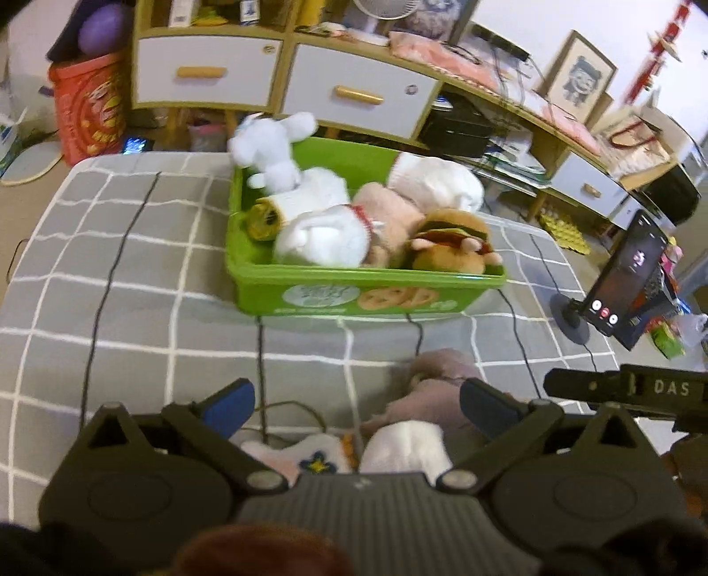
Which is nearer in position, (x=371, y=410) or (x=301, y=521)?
(x=301, y=521)

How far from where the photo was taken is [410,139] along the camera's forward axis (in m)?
0.832

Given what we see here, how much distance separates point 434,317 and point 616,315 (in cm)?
26.1

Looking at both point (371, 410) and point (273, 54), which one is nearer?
point (371, 410)

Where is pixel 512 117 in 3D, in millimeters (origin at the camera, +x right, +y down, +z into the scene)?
(507, -634, 899)

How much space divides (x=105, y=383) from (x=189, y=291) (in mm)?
105

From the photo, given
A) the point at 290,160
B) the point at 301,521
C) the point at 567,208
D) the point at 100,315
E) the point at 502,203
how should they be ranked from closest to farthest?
the point at 301,521 → the point at 100,315 → the point at 290,160 → the point at 502,203 → the point at 567,208

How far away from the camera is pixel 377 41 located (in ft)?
2.316

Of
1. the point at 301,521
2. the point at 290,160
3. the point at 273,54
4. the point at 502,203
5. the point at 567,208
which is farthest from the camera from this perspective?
the point at 567,208

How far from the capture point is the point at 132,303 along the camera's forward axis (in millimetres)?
222

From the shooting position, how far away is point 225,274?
27.2 centimetres

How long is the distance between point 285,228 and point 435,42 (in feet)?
2.974

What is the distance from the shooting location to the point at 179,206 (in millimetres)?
298

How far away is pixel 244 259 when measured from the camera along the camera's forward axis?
0.288 m

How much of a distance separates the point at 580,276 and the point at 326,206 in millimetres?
1256

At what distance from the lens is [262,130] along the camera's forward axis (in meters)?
0.270

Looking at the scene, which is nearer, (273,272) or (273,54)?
(273,272)

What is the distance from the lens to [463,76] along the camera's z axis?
0.702 metres

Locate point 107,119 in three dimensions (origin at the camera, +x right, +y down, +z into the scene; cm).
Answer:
(-74.3, -54.2, 62.9)

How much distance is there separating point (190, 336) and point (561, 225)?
59.45 inches

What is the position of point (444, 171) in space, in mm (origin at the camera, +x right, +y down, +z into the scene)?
(84, -136, 309)

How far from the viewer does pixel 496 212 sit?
114.1cm

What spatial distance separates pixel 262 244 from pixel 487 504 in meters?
0.294
